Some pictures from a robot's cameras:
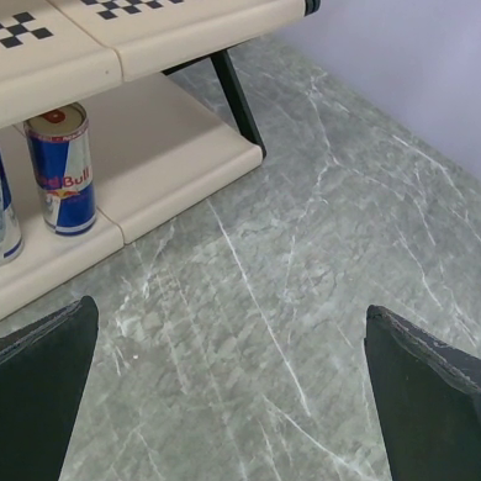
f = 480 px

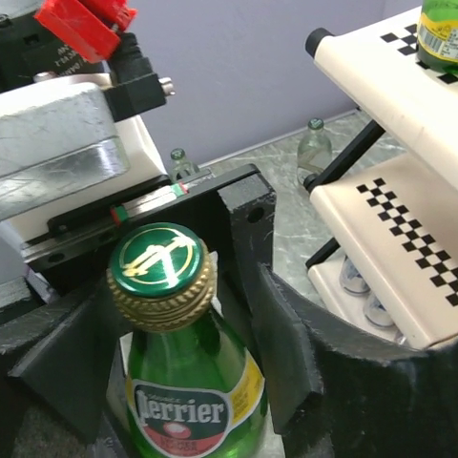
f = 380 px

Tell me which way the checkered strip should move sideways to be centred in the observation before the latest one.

right

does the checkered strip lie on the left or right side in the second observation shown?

right

